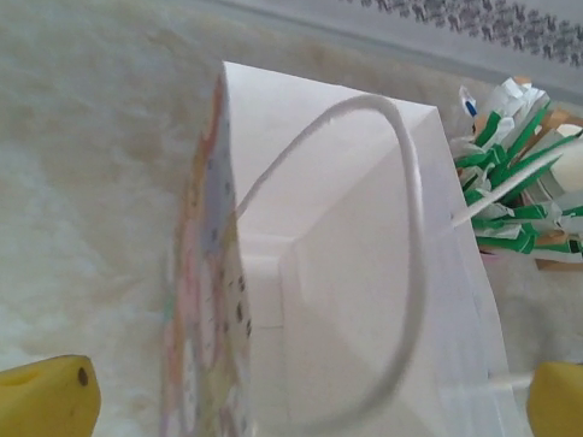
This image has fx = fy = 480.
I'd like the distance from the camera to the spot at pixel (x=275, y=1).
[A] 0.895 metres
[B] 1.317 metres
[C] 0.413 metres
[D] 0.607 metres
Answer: [D] 0.607 metres
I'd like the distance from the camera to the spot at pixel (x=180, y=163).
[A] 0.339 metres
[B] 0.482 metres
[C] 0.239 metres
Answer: [B] 0.482 metres
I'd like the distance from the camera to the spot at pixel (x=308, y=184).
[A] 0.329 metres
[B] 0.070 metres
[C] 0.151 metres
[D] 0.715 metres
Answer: [A] 0.329 metres
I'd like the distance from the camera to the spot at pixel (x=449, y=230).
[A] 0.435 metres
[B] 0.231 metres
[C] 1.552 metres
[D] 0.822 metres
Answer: [B] 0.231 metres
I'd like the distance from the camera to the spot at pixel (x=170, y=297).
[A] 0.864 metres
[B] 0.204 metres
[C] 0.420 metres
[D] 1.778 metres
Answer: [C] 0.420 metres
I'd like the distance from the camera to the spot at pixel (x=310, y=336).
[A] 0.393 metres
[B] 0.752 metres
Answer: [A] 0.393 metres
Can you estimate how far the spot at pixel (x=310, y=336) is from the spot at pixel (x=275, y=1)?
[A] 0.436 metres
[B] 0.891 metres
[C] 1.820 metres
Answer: [A] 0.436 metres
